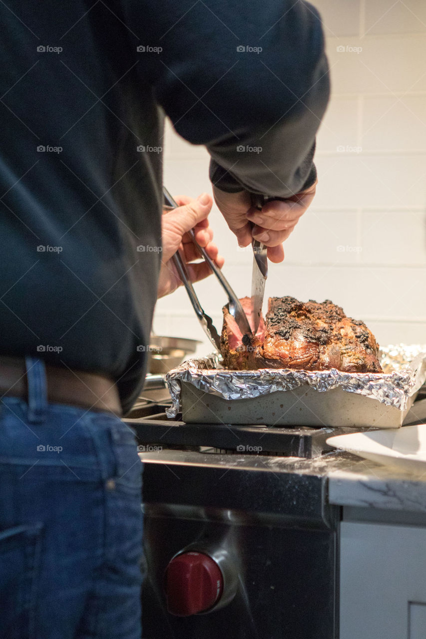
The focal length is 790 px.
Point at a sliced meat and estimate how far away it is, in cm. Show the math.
Pixel: (301, 339)
Endpoints: (222, 335), (378, 345)
Size in the image = √((378 − 222)² + (345 − 335)²) = 156 px
True size ≈ 20.9 cm
Distance from the camera = focal length × true size ÷ size in the image = 790 × 20.9 ÷ 156 = 105.8 cm
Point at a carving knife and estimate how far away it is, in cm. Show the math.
Pixel: (257, 273)
Endpoints: (254, 334), (259, 196)
Size in the image = √((259 − 254)² + (334 − 196)²) = 138 px
True size ≈ 18.5 cm
Distance from the camera = focal length × true size ÷ size in the image = 790 × 18.5 ÷ 138 = 105.9 cm
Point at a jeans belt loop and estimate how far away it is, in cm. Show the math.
Pixel: (36, 390)
Endpoints: (34, 357), (38, 423)
Size in the image = √((38 − 34)² + (423 − 357)²) = 66 px
True size ≈ 6.0 cm
Distance from the camera = focal length × true size ÷ size in the image = 790 × 6.0 ÷ 66 = 71.8 cm
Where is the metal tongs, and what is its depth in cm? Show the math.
Pixel: (222, 281)
Endpoints: (162, 187), (243, 333)
Size in the image = √((243 − 162)² + (333 − 187)²) = 167 px
True size ≈ 23.8 cm
Distance from the camera = focal length × true size ÷ size in the image = 790 × 23.8 ÷ 167 = 112.6 cm
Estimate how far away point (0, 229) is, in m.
0.73
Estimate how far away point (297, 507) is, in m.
0.77
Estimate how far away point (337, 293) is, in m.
1.62
